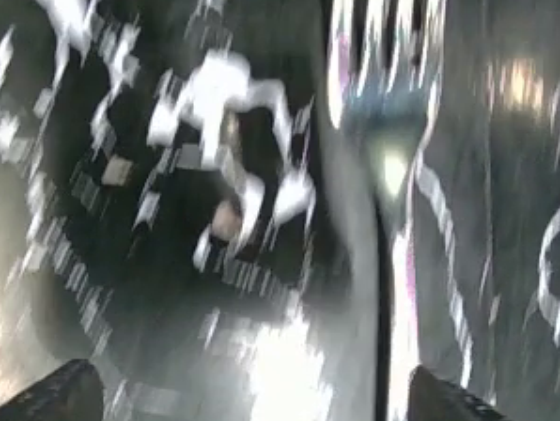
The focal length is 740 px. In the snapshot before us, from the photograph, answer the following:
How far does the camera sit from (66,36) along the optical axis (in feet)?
0.518

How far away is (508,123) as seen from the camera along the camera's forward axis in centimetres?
18.0

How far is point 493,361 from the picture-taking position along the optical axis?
19.5cm

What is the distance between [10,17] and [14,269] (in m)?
0.055

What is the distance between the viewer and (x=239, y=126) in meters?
0.169

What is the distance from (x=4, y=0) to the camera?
15.4 centimetres

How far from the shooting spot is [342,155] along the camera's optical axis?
174 millimetres

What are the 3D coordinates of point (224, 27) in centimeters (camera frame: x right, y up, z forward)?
(-1.2, 3.9, 16.3)

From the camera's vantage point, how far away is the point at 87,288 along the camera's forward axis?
0.559 ft

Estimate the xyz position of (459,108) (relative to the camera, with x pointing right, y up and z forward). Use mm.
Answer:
(42, 24, 177)

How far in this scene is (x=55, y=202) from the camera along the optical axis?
0.541ft

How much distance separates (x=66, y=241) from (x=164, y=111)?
0.037 meters

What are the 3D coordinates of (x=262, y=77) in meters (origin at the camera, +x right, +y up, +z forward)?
(-0.004, 0.029, 0.167)

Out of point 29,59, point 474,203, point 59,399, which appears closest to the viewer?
point 59,399

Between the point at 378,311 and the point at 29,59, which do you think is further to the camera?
the point at 378,311

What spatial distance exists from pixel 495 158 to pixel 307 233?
50mm

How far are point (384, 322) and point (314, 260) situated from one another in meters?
0.025

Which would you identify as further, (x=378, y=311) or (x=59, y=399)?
(x=378, y=311)

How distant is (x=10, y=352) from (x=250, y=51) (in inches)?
3.52

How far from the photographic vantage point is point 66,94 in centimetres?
16.0

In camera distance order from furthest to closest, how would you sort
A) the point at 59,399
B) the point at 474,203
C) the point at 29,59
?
the point at 474,203 → the point at 29,59 → the point at 59,399

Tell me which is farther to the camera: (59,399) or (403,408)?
(403,408)
